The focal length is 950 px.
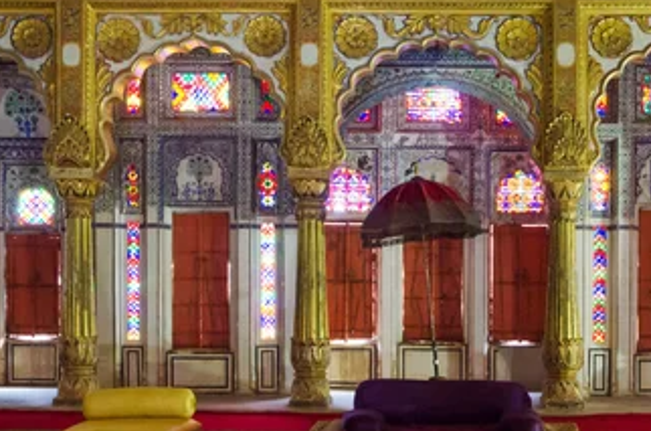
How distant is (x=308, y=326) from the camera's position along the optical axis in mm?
12378

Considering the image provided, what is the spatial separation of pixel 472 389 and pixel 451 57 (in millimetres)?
6074

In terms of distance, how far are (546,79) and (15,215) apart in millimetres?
8626

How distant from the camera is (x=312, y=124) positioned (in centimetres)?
1220

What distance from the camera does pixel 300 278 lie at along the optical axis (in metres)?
12.5

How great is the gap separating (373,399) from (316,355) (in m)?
2.66

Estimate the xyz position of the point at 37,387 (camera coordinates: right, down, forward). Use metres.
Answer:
(-4.41, 2.64, 15.23)

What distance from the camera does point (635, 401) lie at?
518 inches

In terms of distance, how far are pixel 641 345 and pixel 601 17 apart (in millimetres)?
5157

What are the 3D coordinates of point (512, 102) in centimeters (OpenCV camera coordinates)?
(278, -169, 1385)

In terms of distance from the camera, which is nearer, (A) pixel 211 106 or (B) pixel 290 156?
(B) pixel 290 156

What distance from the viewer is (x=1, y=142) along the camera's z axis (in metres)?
15.4

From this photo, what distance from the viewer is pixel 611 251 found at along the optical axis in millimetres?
13993

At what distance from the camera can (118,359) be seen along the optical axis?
48.3ft

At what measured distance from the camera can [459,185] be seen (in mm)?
14496

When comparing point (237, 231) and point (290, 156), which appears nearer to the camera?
point (290, 156)

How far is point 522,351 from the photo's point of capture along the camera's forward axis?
1428 cm

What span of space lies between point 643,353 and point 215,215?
6.84m

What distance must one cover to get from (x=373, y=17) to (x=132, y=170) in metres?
4.73

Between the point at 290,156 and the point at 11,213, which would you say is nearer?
the point at 290,156

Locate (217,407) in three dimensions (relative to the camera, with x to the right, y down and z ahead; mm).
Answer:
(-1408, 2530, 12783)
